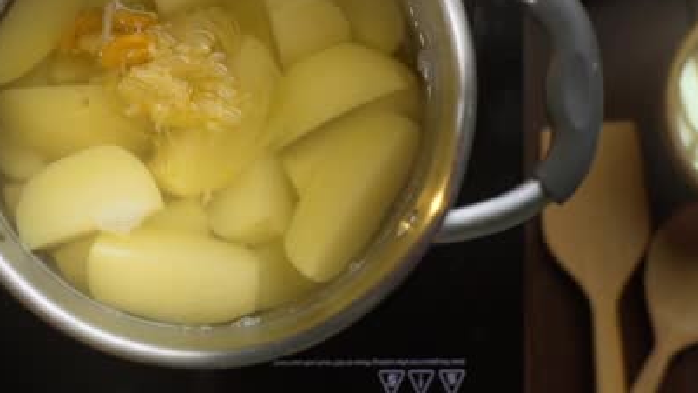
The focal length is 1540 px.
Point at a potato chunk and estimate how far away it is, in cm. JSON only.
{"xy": [346, 186], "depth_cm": 63.8}
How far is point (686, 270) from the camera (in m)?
0.723
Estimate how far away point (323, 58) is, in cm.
64.0
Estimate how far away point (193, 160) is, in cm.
64.5
